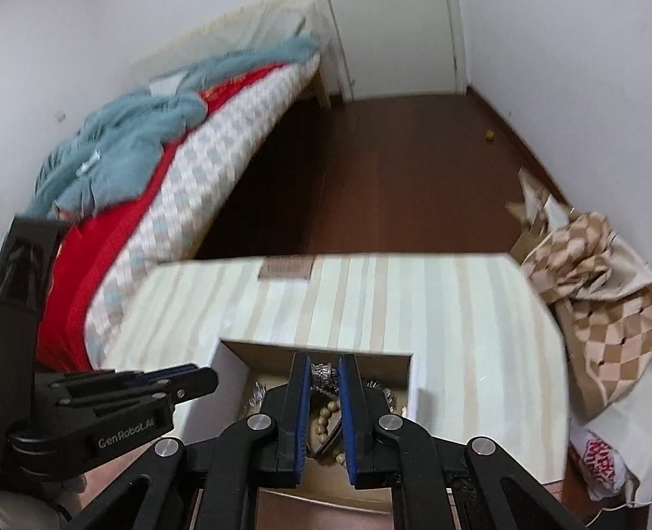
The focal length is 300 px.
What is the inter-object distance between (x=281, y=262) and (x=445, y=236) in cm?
73.4

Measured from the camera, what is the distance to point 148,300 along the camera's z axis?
0.420 metres

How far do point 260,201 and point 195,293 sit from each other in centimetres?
98.0

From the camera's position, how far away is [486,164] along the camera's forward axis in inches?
46.55

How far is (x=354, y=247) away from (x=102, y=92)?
2489 millimetres

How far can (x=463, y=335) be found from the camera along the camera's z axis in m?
0.279

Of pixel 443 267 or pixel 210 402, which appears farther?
pixel 443 267

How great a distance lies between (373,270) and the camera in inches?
14.18

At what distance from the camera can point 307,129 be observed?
1.777m

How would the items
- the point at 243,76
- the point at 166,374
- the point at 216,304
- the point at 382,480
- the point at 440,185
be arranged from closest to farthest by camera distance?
the point at 382,480 → the point at 166,374 → the point at 216,304 → the point at 440,185 → the point at 243,76

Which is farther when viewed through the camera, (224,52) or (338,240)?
(224,52)

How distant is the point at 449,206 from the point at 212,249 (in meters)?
0.943

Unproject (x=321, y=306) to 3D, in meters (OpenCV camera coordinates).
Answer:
(-0.005, 0.047, 0.344)

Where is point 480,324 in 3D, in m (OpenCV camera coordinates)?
(0.160, 0.059, 0.279)

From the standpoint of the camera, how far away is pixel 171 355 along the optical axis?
34.1 centimetres

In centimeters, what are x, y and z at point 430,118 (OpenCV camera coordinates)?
(61.9, -88.2, 158.2)

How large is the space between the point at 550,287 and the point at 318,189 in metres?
1.010

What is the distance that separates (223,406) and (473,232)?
3.130 feet

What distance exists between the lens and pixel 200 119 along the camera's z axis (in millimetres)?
829

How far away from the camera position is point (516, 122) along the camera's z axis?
3.868 ft

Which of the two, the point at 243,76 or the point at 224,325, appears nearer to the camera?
the point at 224,325

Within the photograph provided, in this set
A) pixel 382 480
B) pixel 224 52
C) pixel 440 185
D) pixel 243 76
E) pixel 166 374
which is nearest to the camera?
pixel 382 480

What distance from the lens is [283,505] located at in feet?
0.677
